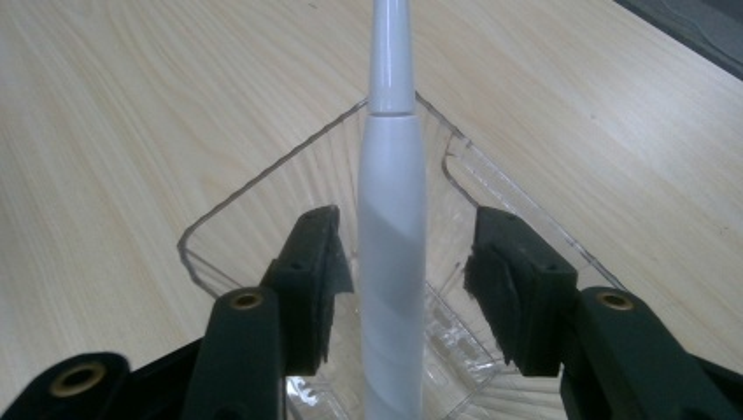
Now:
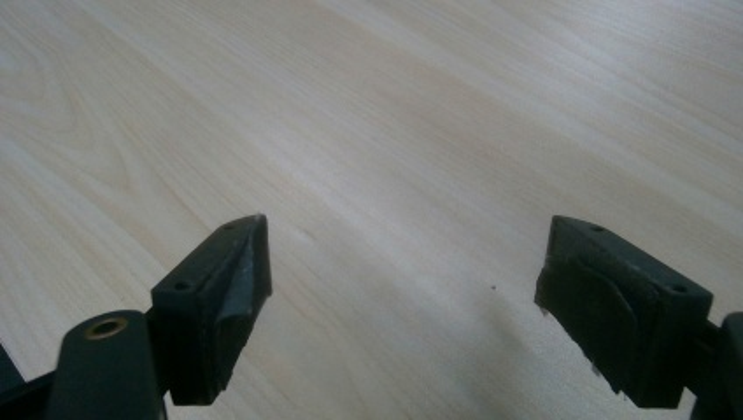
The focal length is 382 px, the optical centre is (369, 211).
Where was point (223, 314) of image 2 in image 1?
on the gripper
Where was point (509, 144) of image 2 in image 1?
out of view
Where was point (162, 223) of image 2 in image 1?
out of view
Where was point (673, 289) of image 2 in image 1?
on the gripper
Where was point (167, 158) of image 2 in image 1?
out of view
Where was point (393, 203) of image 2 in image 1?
out of view
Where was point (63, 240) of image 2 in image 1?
out of view
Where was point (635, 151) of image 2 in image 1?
out of view
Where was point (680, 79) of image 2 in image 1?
out of view
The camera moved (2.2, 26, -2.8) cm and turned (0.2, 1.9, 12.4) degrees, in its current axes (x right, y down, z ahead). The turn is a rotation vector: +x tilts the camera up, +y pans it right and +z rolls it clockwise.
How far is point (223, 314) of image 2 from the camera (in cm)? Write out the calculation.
Same point in image 1: it moves with the camera, so can't triangulate
Depth by eye ≈ 7.2 cm
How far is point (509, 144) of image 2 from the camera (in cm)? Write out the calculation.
Same point in image 1: out of view, so can't triangulate
Depth by eye ≈ 15.4 cm
